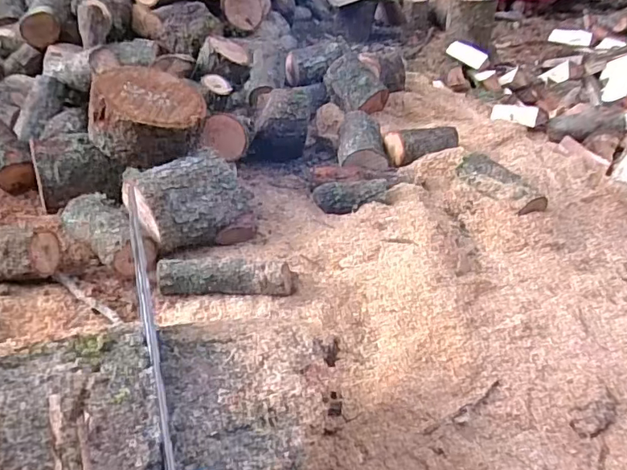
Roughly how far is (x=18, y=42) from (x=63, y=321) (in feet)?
4.623

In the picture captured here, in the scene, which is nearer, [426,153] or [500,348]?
[500,348]

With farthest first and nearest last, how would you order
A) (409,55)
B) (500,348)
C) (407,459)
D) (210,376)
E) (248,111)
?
(409,55) → (248,111) → (500,348) → (407,459) → (210,376)

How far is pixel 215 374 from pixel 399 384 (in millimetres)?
450

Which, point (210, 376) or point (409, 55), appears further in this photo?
point (409, 55)

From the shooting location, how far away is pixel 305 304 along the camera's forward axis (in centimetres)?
111.5

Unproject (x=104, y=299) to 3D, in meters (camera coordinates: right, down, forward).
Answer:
(-0.450, 0.138, 1.093)

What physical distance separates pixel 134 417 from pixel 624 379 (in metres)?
0.937

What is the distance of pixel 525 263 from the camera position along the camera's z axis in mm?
1239

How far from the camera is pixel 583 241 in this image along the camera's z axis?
133.6cm

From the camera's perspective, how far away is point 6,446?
0.506 metres

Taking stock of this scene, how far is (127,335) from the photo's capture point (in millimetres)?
668

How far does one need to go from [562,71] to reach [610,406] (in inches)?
58.69

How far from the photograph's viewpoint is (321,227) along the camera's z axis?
1.318 m

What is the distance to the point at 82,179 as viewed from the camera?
4.216 feet

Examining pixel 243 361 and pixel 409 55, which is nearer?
pixel 243 361

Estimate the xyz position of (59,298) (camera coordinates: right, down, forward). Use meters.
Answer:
(-0.545, 0.136, 1.091)

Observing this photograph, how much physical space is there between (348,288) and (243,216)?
0.992ft

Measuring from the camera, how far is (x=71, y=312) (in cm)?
106.5

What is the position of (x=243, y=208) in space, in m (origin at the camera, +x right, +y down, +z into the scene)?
(-0.168, -0.064, 1.210)

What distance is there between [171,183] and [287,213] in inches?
13.24

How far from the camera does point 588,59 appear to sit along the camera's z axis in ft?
7.115

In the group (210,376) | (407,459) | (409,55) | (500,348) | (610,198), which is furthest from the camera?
(409,55)
